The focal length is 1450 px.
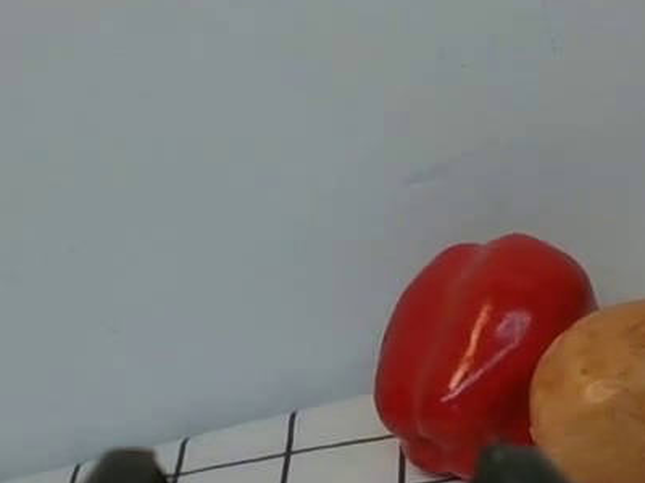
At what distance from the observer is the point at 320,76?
56.1cm

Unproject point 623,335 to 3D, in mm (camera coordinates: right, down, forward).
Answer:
(98, 31, 478)

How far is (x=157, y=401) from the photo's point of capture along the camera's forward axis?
61.6 cm

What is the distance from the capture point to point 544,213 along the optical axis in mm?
585

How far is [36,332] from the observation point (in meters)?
0.60

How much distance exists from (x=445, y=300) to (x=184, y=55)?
138 mm

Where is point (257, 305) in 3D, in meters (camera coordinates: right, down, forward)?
(-0.027, 0.026, 0.599)

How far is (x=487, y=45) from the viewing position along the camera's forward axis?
21.92 inches

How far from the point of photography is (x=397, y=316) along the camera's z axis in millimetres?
543

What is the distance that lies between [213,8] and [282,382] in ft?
0.54

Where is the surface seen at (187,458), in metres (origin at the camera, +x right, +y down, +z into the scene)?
(-0.055, 0.089, 0.600)

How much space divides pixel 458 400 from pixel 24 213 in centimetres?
19.4

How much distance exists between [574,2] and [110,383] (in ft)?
0.81

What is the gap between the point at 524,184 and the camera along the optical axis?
1.902ft

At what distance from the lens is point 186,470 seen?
58.9 centimetres

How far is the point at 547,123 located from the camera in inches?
22.42

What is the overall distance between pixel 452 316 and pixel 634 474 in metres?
0.09

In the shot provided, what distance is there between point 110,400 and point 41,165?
10.9 cm
